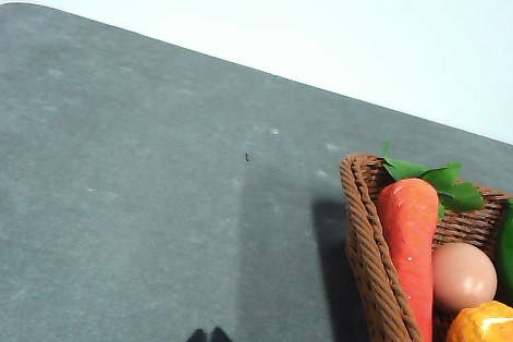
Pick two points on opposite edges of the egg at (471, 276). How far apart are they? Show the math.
True span ≈ 3.9 cm
Edges: (433, 278), (495, 275)
Apparent span = √((495 − 433)² + (278 − 275)²) = 62 px
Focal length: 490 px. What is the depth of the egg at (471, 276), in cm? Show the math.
Depth = focal length × true span / apparent span = 490 × 3.9 / 62 = 30.8 cm
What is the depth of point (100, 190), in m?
0.374
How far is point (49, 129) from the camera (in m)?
0.428
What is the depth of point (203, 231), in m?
0.366
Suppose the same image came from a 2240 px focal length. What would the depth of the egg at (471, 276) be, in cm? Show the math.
Depth = focal length × true span / apparent span = 2240 × 3.9 / 62 = 140.9 cm
